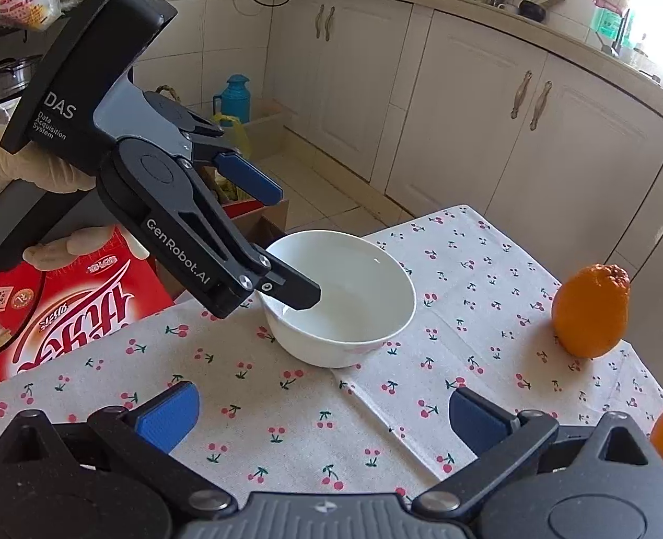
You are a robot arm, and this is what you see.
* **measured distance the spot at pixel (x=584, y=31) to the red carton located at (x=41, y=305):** 1658 mm
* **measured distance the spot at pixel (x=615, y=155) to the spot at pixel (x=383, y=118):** 776 mm
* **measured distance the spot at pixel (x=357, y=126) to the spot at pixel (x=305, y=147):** 326 mm
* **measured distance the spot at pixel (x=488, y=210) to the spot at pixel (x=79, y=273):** 1031 mm
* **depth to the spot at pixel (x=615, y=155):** 714 mm
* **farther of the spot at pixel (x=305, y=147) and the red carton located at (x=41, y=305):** the spot at pixel (x=305, y=147)
